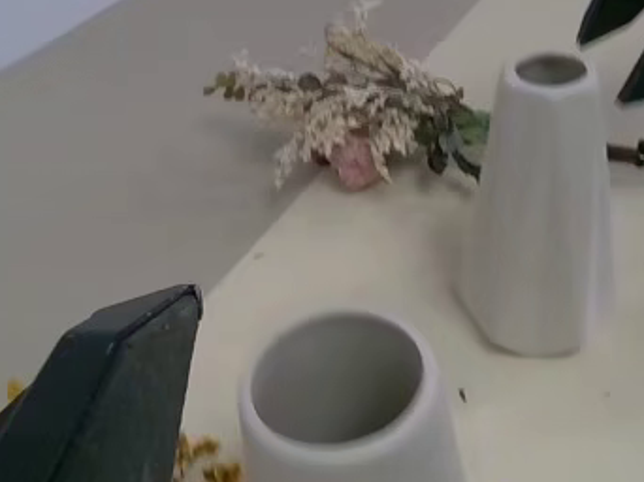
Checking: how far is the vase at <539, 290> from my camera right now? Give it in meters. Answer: 0.342 m or so.
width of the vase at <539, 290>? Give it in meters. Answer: About 0.059 m across.
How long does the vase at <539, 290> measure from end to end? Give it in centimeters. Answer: 14.2 cm or so.
